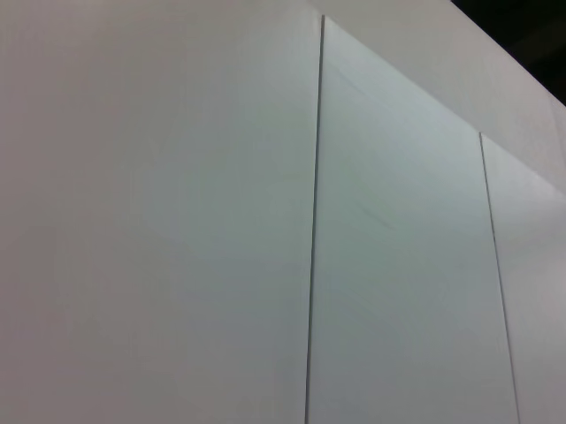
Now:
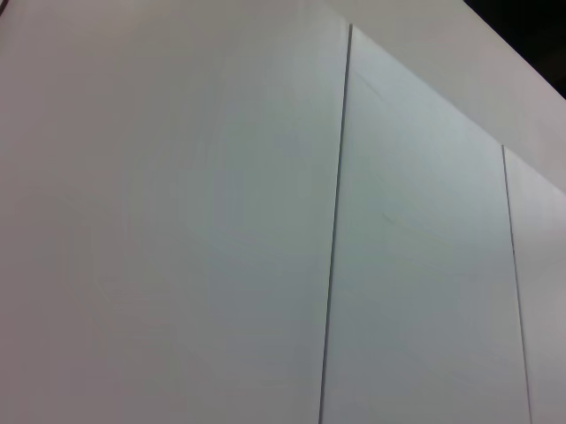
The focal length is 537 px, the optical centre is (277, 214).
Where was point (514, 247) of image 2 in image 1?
[495, 235]
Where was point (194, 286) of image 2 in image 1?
[169, 291]
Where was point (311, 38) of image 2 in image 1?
[283, 30]
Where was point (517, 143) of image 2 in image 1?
[495, 130]
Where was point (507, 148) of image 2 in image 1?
[484, 135]
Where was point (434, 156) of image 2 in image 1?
[412, 147]
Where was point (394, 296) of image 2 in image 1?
[377, 290]
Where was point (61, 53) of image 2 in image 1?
[20, 54]
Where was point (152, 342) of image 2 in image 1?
[127, 351]
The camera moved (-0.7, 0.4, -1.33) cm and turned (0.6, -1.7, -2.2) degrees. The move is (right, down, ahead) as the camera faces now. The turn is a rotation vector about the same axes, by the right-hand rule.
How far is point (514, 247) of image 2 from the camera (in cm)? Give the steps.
Match in image 1: (495, 235)
Lens distortion: small
Without the rotation = (495, 235) rotated by (-0.6, 1.7, 2.2) degrees = (513, 250)
Parallax in y = 250 - 247 = 3 px, too small to triangulate
Estimated depth ≈ 87.5 cm
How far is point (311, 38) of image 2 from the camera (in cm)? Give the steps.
Match in image 1: (283, 30)
Lens distortion: small
Without the rotation = (283, 30) rotated by (-0.6, 1.7, 2.2) degrees = (306, 37)
Parallax in x = 306 - 311 = -5 px, too small to triangulate
Estimated depth ≈ 71.9 cm
